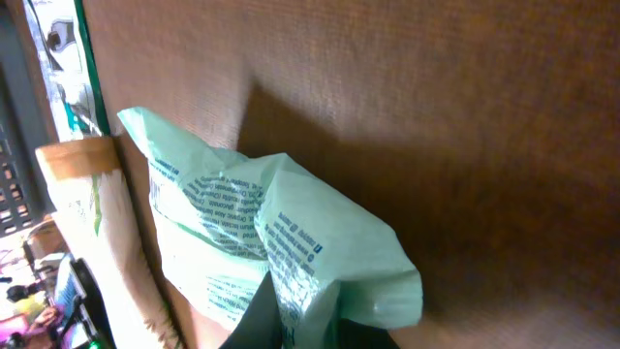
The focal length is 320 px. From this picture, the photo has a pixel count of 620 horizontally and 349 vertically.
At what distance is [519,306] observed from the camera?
71 mm

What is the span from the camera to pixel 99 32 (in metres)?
0.21

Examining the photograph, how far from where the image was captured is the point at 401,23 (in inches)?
2.89

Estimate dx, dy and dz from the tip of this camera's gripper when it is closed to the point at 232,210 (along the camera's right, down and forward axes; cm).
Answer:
(-2.3, -2.4, 0.1)

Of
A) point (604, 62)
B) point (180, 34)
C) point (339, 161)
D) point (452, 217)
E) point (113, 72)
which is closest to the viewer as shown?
point (604, 62)

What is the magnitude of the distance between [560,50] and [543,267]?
0.141 ft

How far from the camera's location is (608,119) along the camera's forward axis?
0.05 meters

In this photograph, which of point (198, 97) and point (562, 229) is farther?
point (198, 97)

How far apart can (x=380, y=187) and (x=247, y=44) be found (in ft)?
0.23

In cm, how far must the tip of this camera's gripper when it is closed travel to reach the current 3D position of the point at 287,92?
6.3

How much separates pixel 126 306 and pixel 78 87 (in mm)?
172

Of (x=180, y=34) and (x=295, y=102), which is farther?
(x=180, y=34)

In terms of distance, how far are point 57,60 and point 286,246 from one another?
273 millimetres

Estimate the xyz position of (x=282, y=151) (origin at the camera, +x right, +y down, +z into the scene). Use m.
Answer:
(-0.009, -0.008, 0.114)

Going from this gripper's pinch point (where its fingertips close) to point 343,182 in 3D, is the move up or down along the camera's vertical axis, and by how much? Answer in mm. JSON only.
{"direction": "up", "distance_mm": 32}

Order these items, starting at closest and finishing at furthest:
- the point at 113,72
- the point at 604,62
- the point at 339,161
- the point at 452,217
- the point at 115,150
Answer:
the point at 604,62 → the point at 452,217 → the point at 339,161 → the point at 113,72 → the point at 115,150

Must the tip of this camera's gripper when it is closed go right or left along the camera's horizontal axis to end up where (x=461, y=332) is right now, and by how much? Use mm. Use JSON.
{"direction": "right", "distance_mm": 41}

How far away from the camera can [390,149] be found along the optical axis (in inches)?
3.28

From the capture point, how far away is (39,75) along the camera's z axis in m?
0.41

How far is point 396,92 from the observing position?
0.08 meters

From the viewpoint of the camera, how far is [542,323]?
2.70 inches

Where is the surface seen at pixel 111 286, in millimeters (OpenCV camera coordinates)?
(-145, 84, 232)

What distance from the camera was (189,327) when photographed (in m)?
0.24

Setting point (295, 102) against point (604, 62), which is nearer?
point (604, 62)

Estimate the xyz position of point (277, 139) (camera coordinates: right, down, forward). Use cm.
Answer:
(-1.1, -1.2, 11.4)

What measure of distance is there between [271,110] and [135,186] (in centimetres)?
17.4
